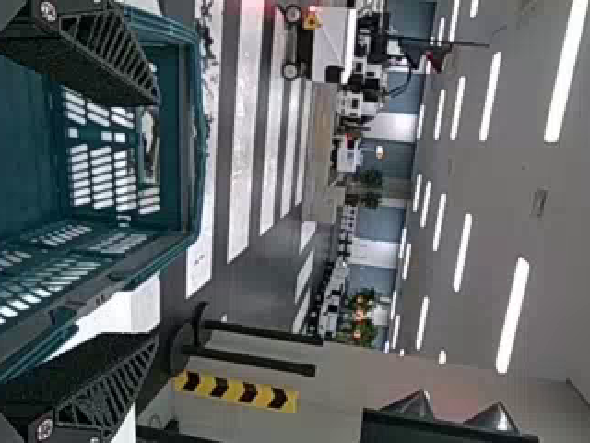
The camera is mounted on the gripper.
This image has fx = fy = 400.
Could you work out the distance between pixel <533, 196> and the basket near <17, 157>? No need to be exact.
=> About 4.3 m.
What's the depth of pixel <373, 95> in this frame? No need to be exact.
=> About 9.3 m.
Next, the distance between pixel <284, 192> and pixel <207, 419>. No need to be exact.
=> About 3.1 m.
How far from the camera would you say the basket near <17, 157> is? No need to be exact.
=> About 0.4 m.
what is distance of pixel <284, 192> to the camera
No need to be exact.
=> About 5.1 m.
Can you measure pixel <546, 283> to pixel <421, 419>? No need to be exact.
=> About 2.4 m.
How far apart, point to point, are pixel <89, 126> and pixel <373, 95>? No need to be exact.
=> About 9.6 m.
